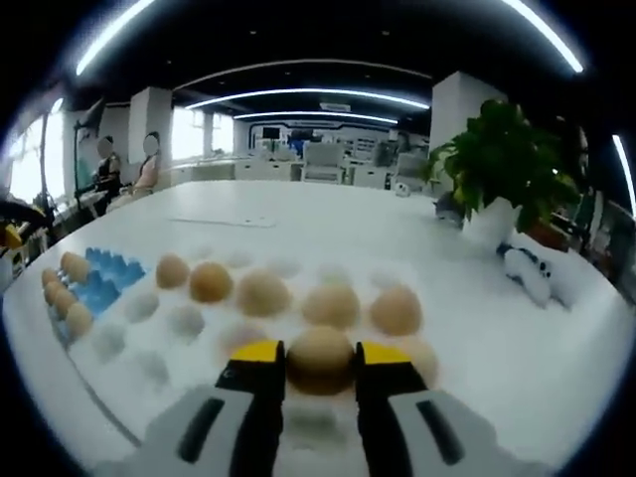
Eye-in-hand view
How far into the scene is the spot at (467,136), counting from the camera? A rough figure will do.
around 33cm
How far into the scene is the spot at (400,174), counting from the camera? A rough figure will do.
around 233cm
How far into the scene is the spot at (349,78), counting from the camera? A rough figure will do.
around 316cm
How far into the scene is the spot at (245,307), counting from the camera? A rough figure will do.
around 15cm
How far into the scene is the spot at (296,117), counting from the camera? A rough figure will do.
around 515cm
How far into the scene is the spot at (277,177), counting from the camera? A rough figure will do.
around 247cm
